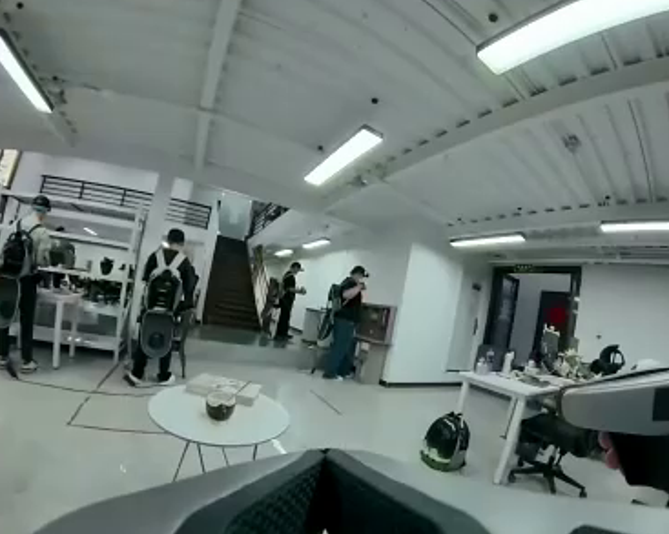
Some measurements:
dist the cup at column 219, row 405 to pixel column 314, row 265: 6.03 meters
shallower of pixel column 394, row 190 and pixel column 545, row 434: pixel column 545, row 434
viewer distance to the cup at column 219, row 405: 0.74 meters
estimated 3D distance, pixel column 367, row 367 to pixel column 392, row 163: 2.91 meters
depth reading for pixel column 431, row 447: 1.77 meters
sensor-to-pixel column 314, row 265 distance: 6.74 meters
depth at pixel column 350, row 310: 4.12 meters
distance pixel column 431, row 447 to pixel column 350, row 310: 2.51 meters
